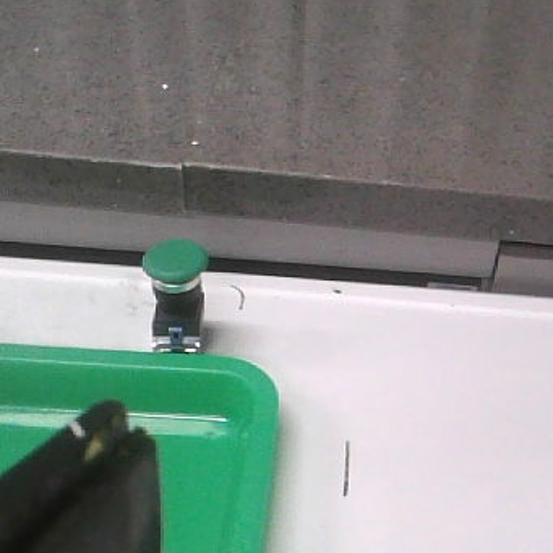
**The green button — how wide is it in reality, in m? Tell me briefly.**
I'd estimate 0.038 m.

